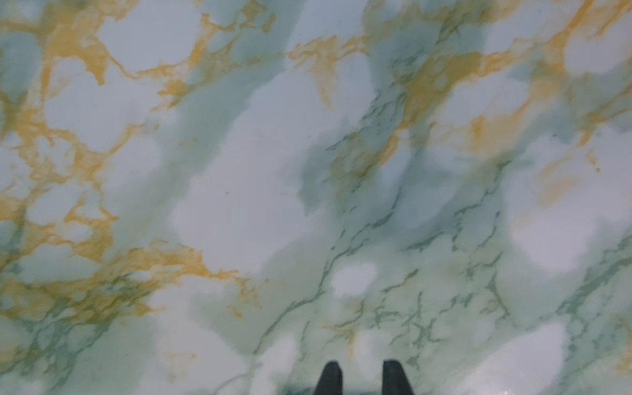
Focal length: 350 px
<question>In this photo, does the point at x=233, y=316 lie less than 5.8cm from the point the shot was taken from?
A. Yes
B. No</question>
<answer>B. No</answer>
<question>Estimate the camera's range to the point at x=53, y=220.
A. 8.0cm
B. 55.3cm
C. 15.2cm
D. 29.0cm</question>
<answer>C. 15.2cm</answer>
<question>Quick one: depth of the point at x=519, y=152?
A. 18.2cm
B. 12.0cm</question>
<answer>B. 12.0cm</answer>
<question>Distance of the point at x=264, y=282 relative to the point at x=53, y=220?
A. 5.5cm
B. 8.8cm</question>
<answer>B. 8.8cm</answer>
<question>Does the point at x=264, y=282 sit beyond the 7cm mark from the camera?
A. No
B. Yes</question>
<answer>B. Yes</answer>
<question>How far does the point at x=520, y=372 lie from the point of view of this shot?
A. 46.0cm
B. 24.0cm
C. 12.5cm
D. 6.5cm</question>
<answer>C. 12.5cm</answer>
